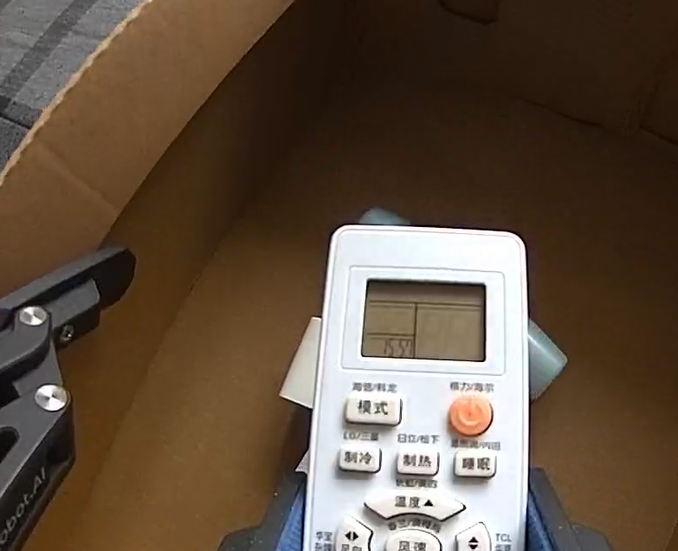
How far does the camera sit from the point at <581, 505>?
I'd estimate 15.8 centimeters.
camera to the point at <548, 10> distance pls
That's 17.9 centimeters.
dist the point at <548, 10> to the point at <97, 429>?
Around 23.7 centimeters.
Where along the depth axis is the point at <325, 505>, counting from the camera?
10.1 centimeters from the camera.
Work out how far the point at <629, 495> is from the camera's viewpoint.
Roughly 15.5 centimeters.
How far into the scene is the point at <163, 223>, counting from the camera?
It's 18.0 centimeters away.
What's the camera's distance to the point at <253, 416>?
Close to 19.1 centimeters.
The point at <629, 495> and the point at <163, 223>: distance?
~19.0 centimeters
